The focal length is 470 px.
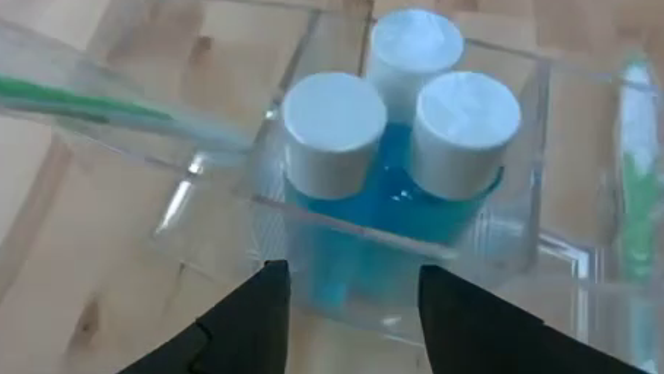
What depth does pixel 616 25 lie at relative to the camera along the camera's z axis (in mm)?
261

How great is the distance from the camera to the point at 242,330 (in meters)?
0.072

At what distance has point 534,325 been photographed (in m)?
0.076

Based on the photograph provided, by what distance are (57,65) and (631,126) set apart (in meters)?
0.269

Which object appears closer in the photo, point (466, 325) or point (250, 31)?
point (466, 325)

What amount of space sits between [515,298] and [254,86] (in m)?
0.148

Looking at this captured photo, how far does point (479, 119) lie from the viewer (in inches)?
3.94

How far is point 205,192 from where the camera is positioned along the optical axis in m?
0.198

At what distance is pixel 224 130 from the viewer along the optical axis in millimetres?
208

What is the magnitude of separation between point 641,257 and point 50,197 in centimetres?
24.2

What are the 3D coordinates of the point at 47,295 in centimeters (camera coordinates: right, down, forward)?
(-10.8, 4.1, 17.2)

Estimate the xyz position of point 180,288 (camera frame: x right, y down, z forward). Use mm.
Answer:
(-58, 39, 176)

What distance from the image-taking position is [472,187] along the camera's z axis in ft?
0.345

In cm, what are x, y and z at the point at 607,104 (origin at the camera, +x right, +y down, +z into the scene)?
(13.2, -3.9, 23.2)

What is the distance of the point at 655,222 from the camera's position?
0.650 ft

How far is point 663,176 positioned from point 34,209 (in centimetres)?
26.7

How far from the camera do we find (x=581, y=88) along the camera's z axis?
0.237 metres

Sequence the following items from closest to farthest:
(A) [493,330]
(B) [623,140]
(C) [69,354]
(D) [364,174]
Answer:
(A) [493,330] → (D) [364,174] → (C) [69,354] → (B) [623,140]

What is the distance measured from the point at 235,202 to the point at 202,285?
0.037m

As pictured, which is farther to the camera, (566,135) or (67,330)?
(566,135)

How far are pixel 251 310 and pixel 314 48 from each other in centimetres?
18.8

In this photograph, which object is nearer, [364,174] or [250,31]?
[364,174]

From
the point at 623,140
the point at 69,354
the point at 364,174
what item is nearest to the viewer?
the point at 364,174
